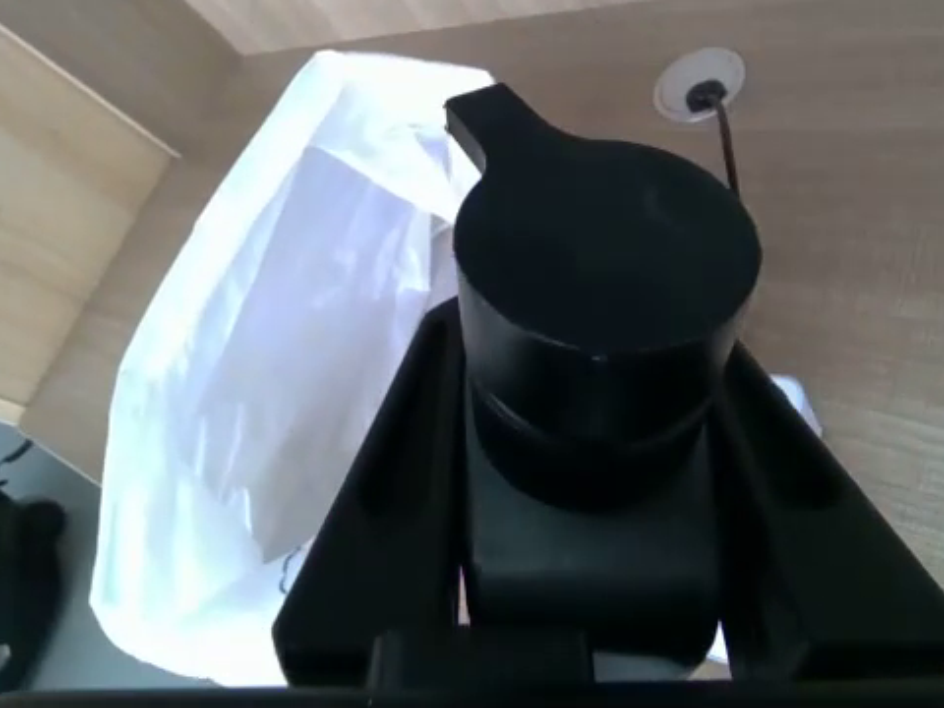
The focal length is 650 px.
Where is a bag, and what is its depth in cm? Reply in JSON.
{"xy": [313, 268], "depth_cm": 41.0}
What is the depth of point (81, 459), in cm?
55.4
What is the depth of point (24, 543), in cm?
158.4
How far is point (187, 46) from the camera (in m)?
0.684
